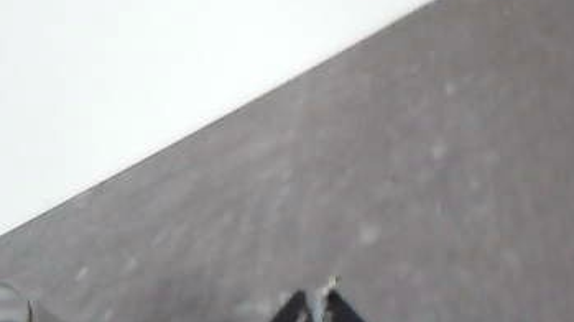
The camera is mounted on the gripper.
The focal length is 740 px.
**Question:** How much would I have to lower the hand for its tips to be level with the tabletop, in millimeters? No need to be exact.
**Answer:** 219

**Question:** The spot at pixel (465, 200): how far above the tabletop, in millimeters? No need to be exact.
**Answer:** 0

